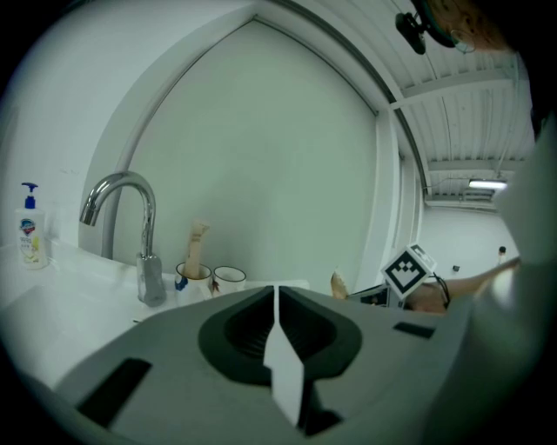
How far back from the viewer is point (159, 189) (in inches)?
13.65

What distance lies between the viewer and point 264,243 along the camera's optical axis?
21.63 inches

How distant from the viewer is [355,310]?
61 millimetres

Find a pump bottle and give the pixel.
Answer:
(29, 236)

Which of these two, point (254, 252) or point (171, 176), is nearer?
point (171, 176)

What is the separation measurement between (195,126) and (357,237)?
3.812ft

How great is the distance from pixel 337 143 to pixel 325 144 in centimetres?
12.1

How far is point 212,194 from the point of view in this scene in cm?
43.8

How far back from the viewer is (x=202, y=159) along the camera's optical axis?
406 millimetres

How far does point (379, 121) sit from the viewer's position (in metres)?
1.016

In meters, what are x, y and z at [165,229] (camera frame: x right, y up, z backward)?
(-0.384, -0.027, -0.366)

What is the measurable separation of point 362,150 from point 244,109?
948 mm

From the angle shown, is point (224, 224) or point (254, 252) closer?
point (224, 224)

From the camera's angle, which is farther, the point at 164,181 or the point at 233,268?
the point at 164,181

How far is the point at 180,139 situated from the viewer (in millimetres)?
359

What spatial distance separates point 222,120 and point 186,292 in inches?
23.01

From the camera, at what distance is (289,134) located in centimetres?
56.6

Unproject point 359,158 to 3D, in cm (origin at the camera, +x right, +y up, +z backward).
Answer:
(62.4, 49.4, -86.7)
